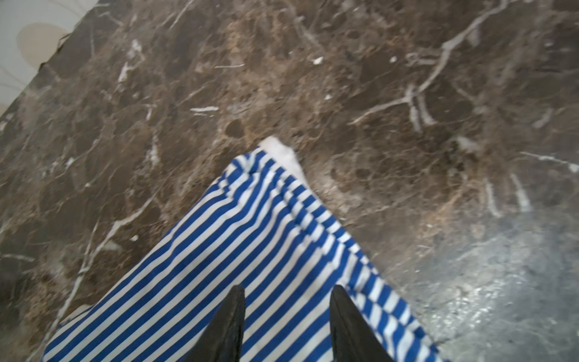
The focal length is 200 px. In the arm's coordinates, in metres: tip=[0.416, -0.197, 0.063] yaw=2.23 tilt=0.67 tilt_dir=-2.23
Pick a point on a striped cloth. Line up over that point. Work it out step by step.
Striped cloth: pixel (260, 236)
Spot straight below the gripper: (297, 276)
Offset right in the image ≈ -0.024 m
Offset up in the image ≈ 0.023 m
Image right, in the arm's axes = (cos(yaw), sin(yaw)) = (cos(2.23), sin(2.23)) = (-0.612, 0.790)
Image up, in the arm's axes = (-sin(yaw), cos(yaw)) = (-0.790, -0.612)
Move = offset right * image right + offset up * image up = -0.024 * (-0.612, 0.790) + 0.023 * (-0.790, -0.612) = (-0.003, -0.033) m
Target = tip + move = (0.416, -0.197) + (-0.003, -0.033) = (0.413, -0.230) m
Distance to move = sqrt((-0.003)^2 + (-0.033)^2) = 0.033 m
Lined up already (within 0.02 m)? 0.033 >= 0.02, so no
